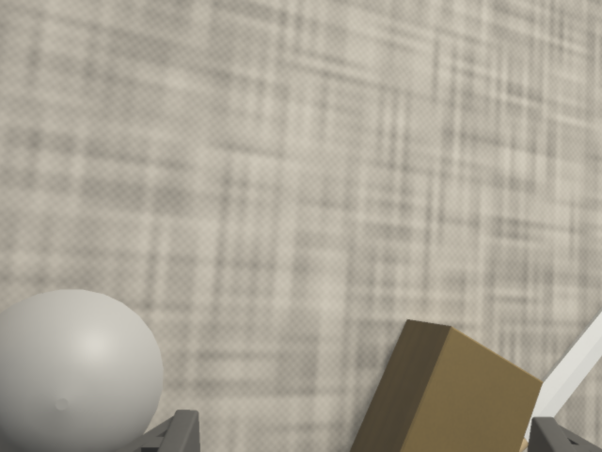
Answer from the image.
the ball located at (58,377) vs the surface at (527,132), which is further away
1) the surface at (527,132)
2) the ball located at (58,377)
1) the surface at (527,132)

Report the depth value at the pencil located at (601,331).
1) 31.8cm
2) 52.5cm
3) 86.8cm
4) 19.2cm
4) 19.2cm

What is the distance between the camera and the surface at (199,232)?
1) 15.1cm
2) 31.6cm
1) 15.1cm

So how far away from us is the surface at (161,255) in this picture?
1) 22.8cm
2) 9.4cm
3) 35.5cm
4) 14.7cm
4) 14.7cm

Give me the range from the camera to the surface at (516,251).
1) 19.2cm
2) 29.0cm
1) 19.2cm

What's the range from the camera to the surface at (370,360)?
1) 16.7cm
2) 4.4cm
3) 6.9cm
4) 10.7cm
1) 16.7cm

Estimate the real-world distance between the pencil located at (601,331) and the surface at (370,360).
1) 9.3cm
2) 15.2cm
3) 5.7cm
1) 9.3cm

